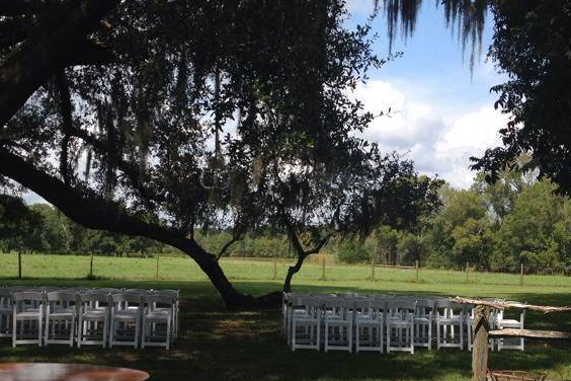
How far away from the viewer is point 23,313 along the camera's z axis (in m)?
11.0

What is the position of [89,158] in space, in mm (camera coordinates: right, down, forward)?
(-3632, -590, 13666)

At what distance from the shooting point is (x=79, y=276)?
36020 mm

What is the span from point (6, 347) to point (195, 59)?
5204 millimetres

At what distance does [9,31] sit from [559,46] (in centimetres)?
999

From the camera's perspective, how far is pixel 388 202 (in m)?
18.6

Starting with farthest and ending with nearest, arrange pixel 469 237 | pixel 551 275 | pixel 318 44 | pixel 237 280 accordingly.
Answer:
pixel 469 237 > pixel 551 275 > pixel 237 280 > pixel 318 44

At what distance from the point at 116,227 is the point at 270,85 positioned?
19.0 feet

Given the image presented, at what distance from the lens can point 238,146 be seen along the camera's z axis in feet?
29.7

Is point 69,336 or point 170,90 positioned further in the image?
point 69,336

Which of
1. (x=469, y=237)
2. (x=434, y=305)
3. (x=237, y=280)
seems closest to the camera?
(x=434, y=305)

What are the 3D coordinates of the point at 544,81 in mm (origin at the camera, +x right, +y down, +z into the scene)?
(5511, -2319, 15862)

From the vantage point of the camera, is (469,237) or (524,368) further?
(469,237)

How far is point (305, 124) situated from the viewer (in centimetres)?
903

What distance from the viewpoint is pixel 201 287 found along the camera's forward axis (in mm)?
31196

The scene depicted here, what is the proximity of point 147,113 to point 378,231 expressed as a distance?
15.0 meters

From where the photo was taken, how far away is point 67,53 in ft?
30.5

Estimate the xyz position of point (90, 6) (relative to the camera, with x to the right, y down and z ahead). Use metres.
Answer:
(-2.30, -2.17, 8.72)

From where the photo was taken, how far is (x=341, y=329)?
12.0 metres

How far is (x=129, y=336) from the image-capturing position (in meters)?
12.3

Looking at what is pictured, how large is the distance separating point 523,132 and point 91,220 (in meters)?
10.1

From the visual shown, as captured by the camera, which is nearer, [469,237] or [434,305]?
[434,305]

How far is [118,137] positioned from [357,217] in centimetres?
804
